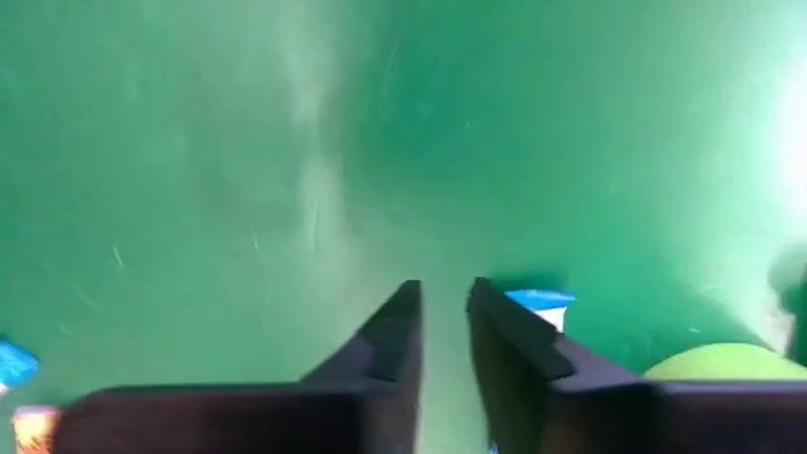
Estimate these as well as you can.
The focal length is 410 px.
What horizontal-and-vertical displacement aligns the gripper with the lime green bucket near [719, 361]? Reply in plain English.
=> Go 12.5 cm to the right and 6.2 cm down.
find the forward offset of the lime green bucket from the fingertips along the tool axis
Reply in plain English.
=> Still 5.1 cm.
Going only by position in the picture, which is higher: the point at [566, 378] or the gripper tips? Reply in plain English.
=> The gripper tips are higher in the picture.
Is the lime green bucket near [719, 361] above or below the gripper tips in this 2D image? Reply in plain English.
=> The lime green bucket near [719, 361] appears below the gripper tips in the 2D image.
